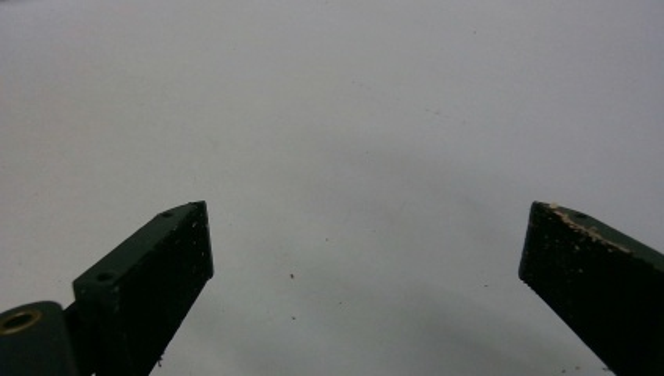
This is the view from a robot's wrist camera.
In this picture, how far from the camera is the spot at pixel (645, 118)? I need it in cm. about 17.7 cm
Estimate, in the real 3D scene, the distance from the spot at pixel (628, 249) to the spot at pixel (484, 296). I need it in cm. about 6.4 cm
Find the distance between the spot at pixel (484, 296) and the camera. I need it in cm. about 12.3 cm
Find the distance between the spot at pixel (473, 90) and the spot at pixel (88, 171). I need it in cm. about 20.4 cm
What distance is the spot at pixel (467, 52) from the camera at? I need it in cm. about 21.3 cm
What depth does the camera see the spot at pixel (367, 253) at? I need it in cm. about 13.4 cm
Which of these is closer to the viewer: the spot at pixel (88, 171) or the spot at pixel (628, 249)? the spot at pixel (628, 249)
